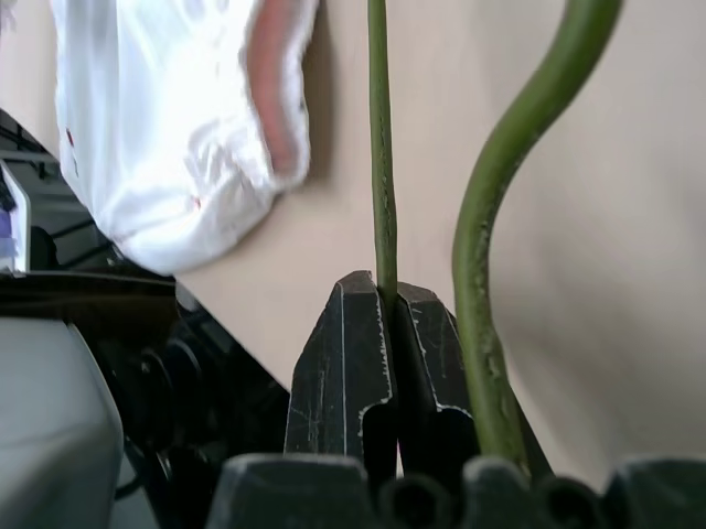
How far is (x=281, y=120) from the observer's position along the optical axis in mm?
168

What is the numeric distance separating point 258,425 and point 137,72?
27.7 cm

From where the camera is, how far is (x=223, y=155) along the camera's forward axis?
197 millimetres

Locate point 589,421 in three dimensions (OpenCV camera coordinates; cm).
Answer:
(6.6, 4.3, 11.8)

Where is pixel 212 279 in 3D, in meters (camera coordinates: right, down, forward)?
(-0.074, 0.009, 0.238)

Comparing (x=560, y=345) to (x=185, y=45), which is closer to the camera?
(x=560, y=345)

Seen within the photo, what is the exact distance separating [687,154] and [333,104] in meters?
0.112

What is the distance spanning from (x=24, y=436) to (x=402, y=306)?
10.36 inches

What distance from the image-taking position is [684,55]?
101 mm

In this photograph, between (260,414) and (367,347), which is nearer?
(367,347)

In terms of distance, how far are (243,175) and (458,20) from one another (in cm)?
10.6

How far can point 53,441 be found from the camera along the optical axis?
244 millimetres

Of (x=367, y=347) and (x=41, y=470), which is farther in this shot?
(x=41, y=470)

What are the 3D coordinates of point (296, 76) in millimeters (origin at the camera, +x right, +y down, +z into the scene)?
(-19, -70, 163)

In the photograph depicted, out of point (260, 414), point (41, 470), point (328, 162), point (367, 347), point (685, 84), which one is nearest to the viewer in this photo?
point (367, 347)

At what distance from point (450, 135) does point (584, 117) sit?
3.7 centimetres

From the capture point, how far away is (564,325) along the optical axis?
121 millimetres

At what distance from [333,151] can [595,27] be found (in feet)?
0.396

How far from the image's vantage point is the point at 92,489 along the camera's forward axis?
0.878 feet

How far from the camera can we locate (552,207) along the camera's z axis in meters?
0.121

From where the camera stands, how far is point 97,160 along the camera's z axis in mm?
321

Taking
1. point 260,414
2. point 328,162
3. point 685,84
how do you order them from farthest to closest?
point 260,414 → point 328,162 → point 685,84

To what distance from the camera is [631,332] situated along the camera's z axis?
4.37 inches
